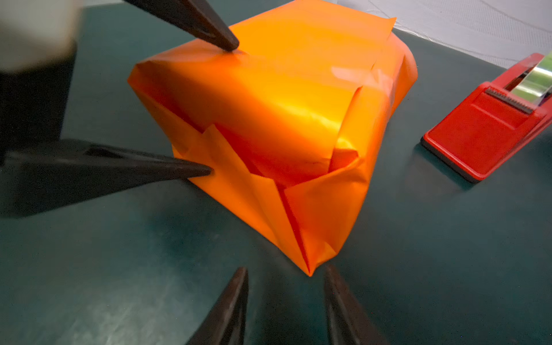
What is the current distance between the fingertips and the red tape dispenser at (484,134)?
Roughly 19.9 centimetres.
